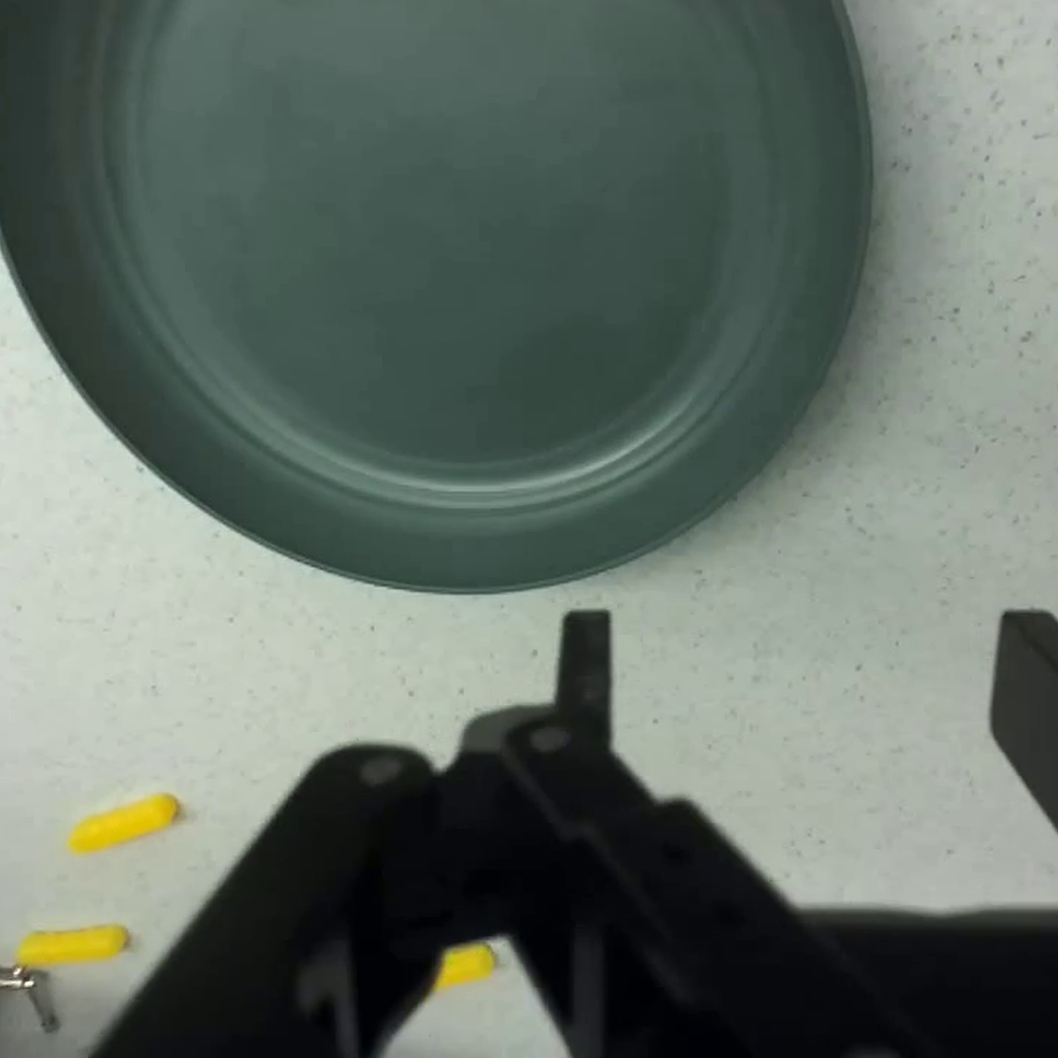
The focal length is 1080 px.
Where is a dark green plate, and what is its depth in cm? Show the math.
Position in the image: (434, 240)
Opposite edges: (25, 295), (851, 295)
Size in the image = 851 - 25 = 826 px
Physical size ≈ 25.0 cm
Distance = focal length * physical size / size in the image = 1080 * 25.0 / 826 = 32.7 cm
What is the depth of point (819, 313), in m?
0.33
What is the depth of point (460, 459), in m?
0.38
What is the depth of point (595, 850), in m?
0.10
